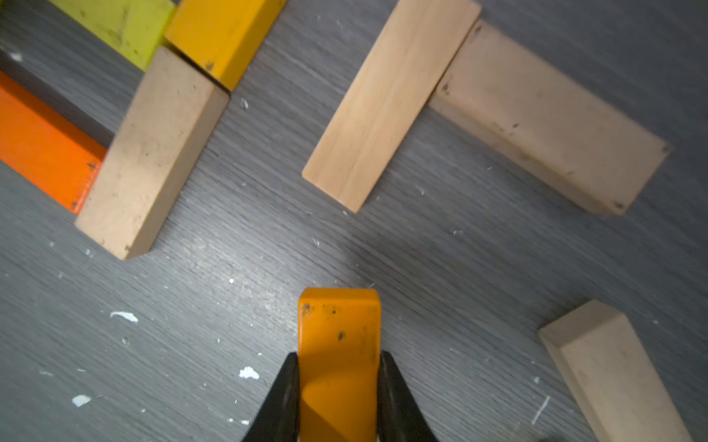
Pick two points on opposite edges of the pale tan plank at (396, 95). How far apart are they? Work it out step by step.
Real size ≈ 2.9 cm
Edges: (358, 72), (419, 110)
Apparent size = √((419 - 358)² + (110 - 72)²) = 72 px
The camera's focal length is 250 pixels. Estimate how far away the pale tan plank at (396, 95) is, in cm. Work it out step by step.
Depth = focal length · real size / apparent size = 250 · 2.9 / 72 = 10.1 cm
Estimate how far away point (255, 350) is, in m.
0.134
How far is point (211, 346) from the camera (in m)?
0.137
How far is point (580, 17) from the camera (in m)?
0.106
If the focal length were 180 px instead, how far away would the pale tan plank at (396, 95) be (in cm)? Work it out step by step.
Depth = focal length · real size / apparent size = 180 · 2.9 / 72 = 7.2 cm
